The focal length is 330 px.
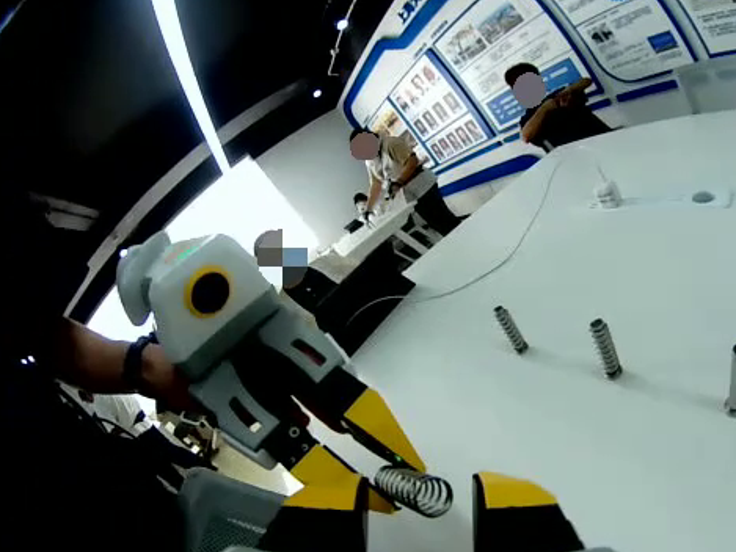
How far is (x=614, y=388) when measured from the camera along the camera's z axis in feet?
0.64

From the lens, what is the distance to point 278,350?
0.18m

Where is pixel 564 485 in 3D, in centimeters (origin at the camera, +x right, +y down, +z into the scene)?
(13.0, 14.1, 16.2)

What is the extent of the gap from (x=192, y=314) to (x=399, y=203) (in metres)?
2.50

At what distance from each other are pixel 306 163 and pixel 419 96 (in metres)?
2.16

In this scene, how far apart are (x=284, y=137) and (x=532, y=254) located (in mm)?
4934

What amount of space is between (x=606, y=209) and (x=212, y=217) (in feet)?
15.39

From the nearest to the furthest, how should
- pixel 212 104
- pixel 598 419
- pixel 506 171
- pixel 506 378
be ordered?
pixel 598 419 → pixel 506 378 → pixel 506 171 → pixel 212 104

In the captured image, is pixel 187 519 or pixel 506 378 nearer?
pixel 187 519

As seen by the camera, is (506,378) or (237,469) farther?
(237,469)

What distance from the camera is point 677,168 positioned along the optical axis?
1.208ft

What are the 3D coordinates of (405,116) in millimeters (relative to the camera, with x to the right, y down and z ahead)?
(379, -1926, 3633)

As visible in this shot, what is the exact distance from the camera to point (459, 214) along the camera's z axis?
4013 millimetres

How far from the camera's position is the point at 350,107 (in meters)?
4.48

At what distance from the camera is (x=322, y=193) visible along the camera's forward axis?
15.738 feet

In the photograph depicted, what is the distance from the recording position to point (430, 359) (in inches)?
16.93

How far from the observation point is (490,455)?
0.23m

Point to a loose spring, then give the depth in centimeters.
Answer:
(413,490), 10.2 centimeters
